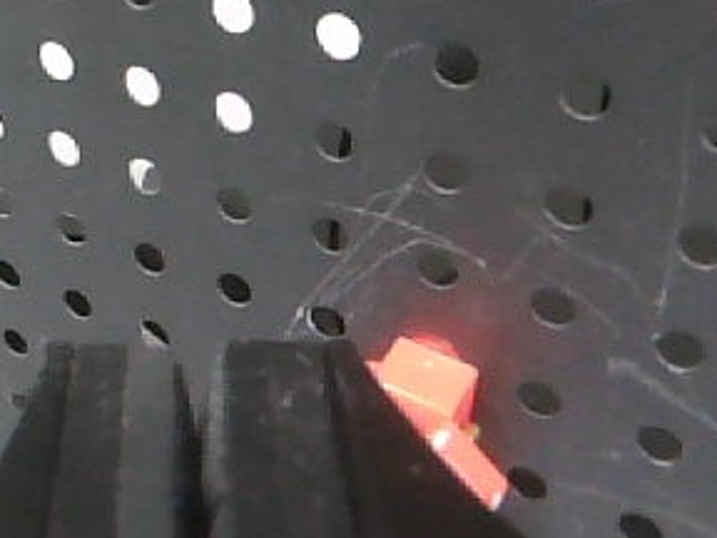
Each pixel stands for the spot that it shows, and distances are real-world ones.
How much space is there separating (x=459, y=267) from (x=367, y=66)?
3.3 cm

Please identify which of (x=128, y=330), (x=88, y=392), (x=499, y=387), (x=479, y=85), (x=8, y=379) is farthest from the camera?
(x=8, y=379)

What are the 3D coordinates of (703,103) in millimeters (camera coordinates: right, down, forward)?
(40, -20, 152)

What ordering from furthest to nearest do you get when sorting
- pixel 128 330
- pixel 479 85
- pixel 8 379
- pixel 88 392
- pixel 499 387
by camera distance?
1. pixel 8 379
2. pixel 128 330
3. pixel 499 387
4. pixel 479 85
5. pixel 88 392

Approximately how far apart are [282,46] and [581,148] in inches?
1.67

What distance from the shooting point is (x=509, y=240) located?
174 mm

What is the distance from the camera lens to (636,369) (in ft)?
0.575

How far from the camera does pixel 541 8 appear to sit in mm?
153

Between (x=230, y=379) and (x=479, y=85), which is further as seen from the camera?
(x=479, y=85)

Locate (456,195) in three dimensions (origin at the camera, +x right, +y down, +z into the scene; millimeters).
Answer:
(13, -10, 174)

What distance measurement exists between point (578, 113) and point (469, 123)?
0.048ft

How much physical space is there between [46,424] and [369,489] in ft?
0.091

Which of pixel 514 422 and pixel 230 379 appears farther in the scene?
pixel 514 422

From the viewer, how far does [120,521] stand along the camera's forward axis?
0.086 metres

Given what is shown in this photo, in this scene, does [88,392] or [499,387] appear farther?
[499,387]

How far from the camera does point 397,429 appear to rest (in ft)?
0.319

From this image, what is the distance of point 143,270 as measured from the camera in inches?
8.17

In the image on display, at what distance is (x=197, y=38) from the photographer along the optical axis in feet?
0.577

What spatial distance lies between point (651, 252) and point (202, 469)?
0.287 feet

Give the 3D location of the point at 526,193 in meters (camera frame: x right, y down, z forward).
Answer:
(0.022, -0.010, 0.169)

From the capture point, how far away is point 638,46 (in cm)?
15.1

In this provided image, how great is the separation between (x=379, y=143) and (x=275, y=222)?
25 millimetres

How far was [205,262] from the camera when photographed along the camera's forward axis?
0.657 feet
